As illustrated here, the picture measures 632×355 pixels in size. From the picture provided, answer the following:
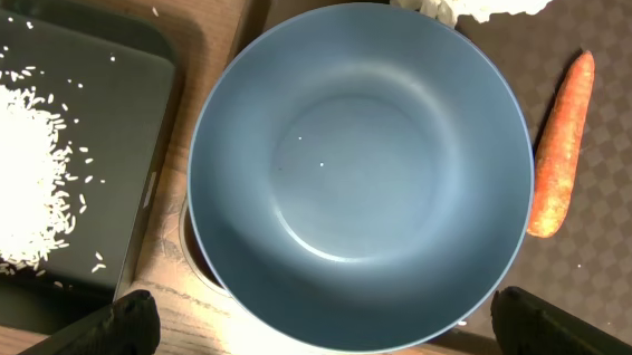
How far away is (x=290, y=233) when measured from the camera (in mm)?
249

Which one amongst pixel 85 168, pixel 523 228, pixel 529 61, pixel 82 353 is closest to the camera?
pixel 82 353

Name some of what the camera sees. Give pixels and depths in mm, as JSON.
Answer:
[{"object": "large dark-blue bowl", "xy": [360, 173], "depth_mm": 252}, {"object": "orange carrot", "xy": [561, 146], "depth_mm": 241}]

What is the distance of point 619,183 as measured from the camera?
0.27 m

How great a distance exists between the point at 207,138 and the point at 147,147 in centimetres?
6.2

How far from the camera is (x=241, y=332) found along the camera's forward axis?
0.26 m

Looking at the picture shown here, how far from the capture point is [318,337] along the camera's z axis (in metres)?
0.21

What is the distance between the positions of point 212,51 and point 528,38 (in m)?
0.23

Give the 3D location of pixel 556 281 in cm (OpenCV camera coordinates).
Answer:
(18.3, 8.0, 26.9)

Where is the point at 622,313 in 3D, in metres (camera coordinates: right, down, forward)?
(0.240, 0.106, 0.275)

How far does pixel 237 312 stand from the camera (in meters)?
0.25

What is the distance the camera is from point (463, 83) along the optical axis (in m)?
0.23

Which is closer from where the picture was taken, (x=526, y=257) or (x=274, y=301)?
(x=274, y=301)

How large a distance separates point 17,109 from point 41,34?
51mm

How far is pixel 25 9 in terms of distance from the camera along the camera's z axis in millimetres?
230

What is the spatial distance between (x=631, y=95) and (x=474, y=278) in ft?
0.64

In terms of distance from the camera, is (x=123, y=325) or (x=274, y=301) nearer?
(x=123, y=325)

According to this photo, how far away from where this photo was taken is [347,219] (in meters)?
0.25
